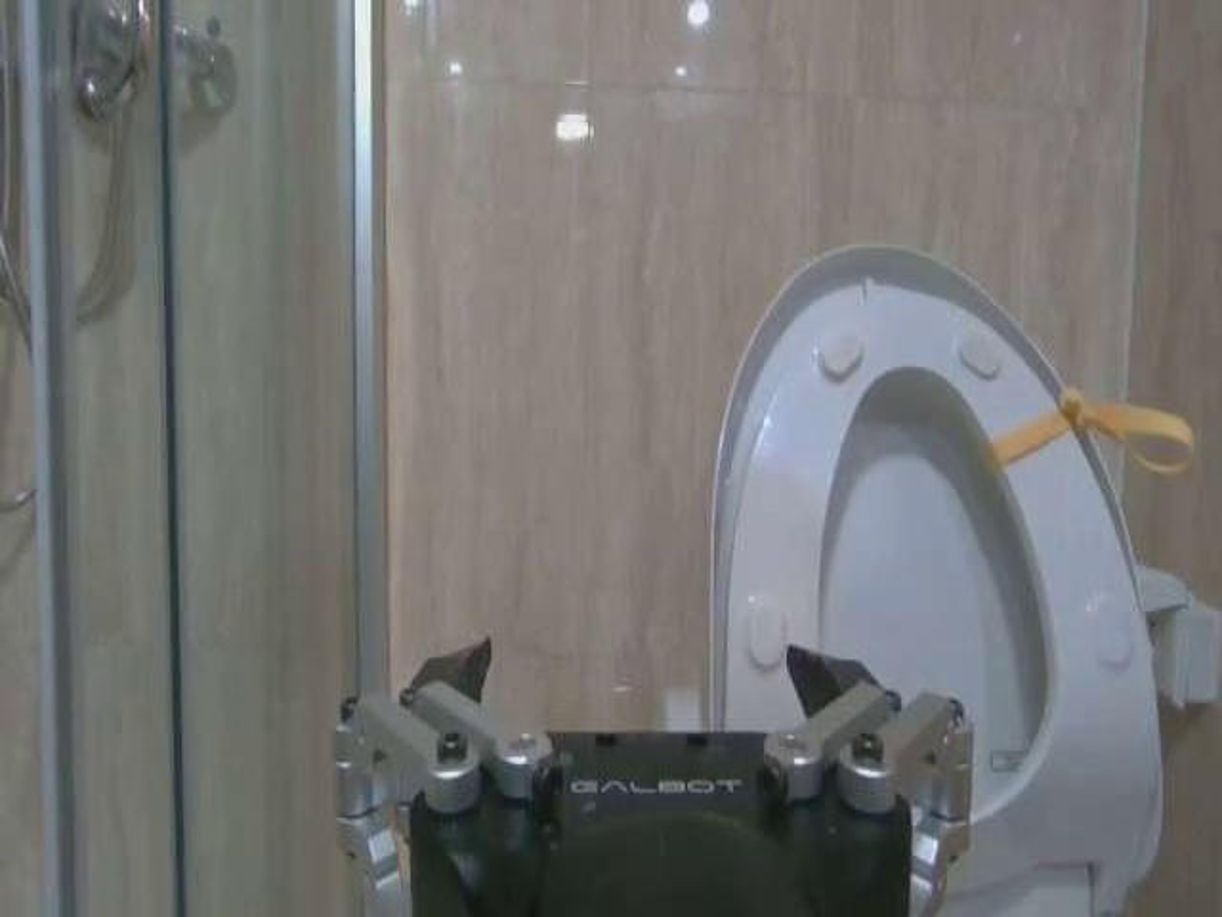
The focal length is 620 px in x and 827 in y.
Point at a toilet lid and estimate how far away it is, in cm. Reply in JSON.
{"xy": [875, 543], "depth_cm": 57.9}
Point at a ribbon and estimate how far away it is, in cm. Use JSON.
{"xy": [1121, 421], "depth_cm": 51.8}
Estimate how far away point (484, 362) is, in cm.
83.7
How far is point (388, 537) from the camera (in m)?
0.844
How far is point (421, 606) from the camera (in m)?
0.846
